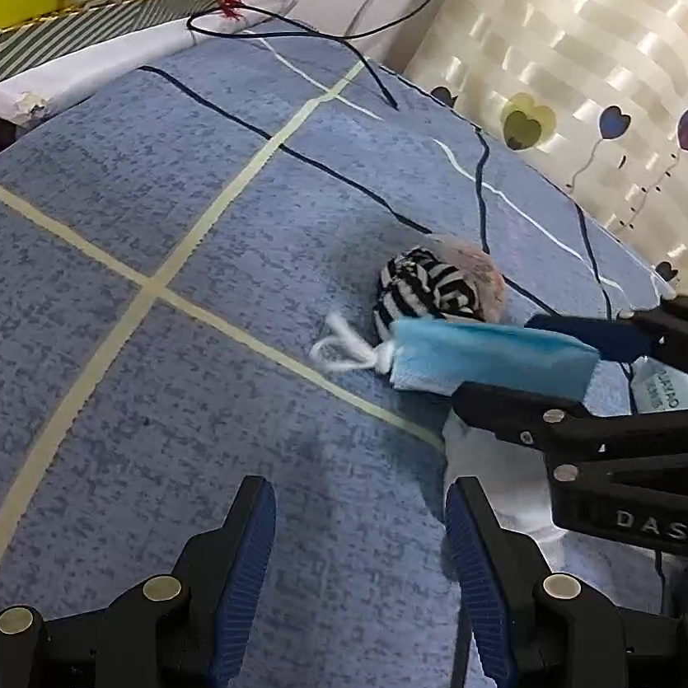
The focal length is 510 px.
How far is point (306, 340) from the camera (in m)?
0.220
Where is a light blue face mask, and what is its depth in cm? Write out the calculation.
Location: (430, 353)
Opposite edges: (452, 393), (456, 320)
Apparent size = sqrt((456 - 452)**2 + (393 - 320)**2) = 73 px
Physical size ~ 3.0 cm
Distance from the camera = focal length * physical size / apparent size = 510 * 3.0 / 73 = 21.0 cm
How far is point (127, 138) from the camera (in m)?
0.232
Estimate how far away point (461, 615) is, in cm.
17.9
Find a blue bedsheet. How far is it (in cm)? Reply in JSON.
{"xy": [142, 264], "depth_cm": 19.5}
